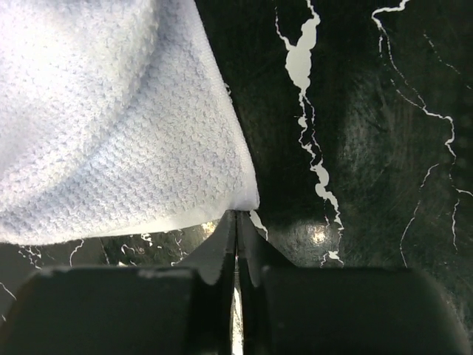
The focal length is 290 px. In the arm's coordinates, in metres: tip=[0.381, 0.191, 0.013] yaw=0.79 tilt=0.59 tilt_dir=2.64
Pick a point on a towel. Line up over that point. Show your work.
Towel: pixel (122, 140)
Going straight down, the gripper lands at: (237, 215)
Offset right in the picture ≈ -0.054 m
Offset up in the picture ≈ 0.040 m
Picture right, in the arm's axes = (cos(yaw), sin(yaw)) = (cos(0.79), sin(0.79)) = (0.704, 0.710)
Picture up, in the arm's axes = (-sin(yaw), cos(yaw)) = (-0.710, 0.704)
Move = offset right * picture right + offset up * picture up = -0.054 * (0.704, 0.710) + 0.040 * (-0.710, 0.704) = (-0.066, -0.010) m
Goal = tip + move = (0.381, 0.191) + (-0.066, -0.010) = (0.315, 0.181) m
Distance to move = sqrt((-0.066)^2 + (-0.010)^2) = 0.067 m
Lined up before the move (within 0.02 m)? 0.067 >= 0.02, so no
